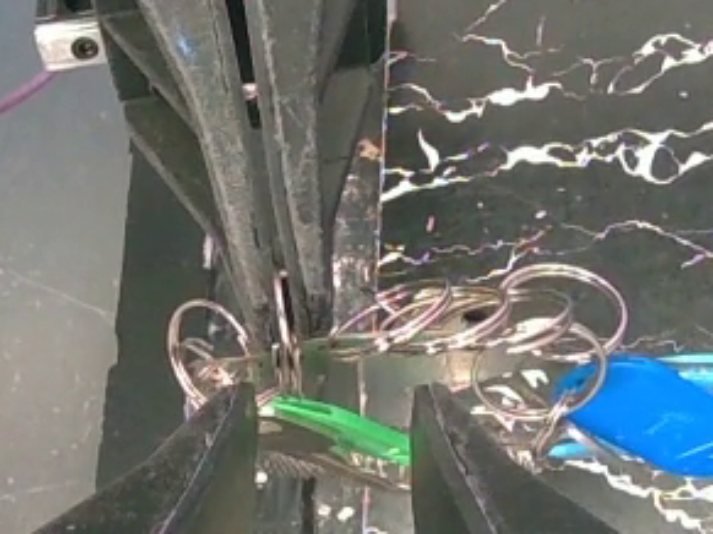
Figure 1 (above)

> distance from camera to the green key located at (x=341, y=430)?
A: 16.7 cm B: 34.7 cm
A
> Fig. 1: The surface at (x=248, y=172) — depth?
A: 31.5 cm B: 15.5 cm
B
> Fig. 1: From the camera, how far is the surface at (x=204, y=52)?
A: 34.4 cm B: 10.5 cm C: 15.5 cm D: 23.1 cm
C
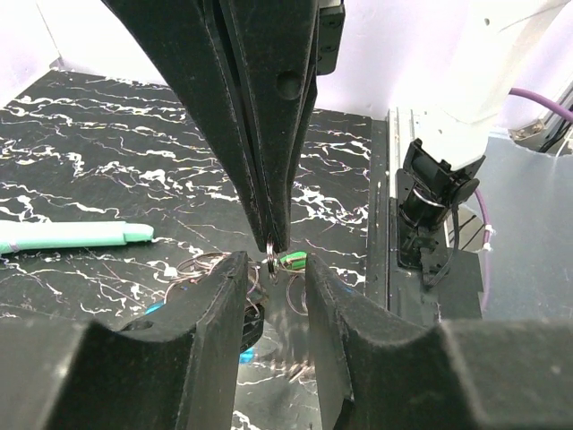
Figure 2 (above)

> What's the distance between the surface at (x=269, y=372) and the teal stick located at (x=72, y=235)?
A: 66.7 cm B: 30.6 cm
B
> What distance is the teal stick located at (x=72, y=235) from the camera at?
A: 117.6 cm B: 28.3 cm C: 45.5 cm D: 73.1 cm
C
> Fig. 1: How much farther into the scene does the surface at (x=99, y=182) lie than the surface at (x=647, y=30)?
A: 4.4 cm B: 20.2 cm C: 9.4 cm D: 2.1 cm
C
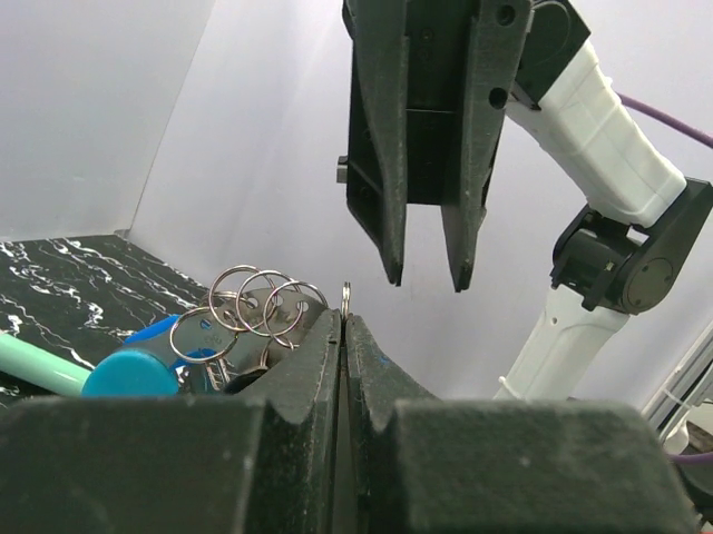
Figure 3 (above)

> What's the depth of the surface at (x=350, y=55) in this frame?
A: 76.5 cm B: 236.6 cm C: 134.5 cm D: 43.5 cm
A
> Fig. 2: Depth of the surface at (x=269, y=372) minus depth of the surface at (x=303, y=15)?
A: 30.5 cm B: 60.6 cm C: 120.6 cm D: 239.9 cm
A
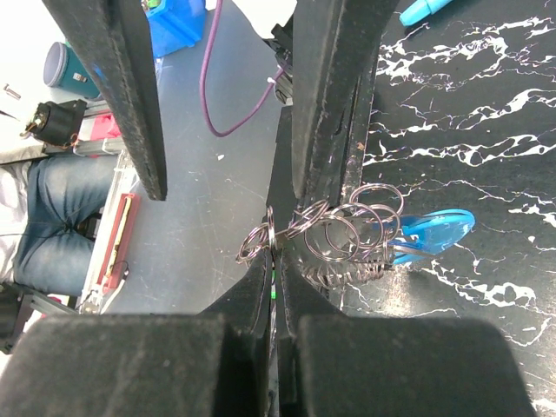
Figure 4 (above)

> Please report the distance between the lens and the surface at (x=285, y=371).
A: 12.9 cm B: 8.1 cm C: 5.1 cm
C
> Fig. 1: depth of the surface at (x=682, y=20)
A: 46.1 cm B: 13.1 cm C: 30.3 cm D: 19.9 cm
A
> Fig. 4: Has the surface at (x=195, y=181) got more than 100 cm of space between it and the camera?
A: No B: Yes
A
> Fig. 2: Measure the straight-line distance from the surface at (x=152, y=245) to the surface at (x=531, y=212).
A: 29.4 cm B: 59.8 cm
B
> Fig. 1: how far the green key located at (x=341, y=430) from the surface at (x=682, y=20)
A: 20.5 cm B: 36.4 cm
B
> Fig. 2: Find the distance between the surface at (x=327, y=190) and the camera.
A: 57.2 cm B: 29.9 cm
A
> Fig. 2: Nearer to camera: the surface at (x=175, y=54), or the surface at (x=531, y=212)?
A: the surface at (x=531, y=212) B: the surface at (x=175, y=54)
B
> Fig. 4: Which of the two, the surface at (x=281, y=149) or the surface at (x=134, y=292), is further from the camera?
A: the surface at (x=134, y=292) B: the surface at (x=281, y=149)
A
